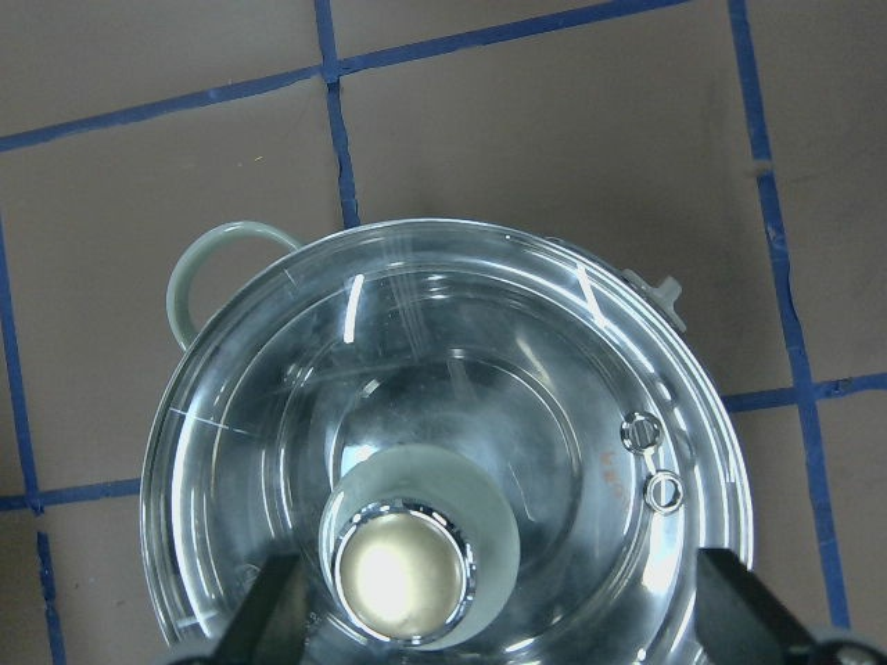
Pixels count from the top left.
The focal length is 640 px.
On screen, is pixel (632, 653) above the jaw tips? No.
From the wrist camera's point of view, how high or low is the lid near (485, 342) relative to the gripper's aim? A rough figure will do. Just 0.03 m up.
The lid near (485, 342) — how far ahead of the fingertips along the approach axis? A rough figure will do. 0.17 m from the fingertips.
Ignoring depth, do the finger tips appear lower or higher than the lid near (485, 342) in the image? The finger tips are lower in the image.
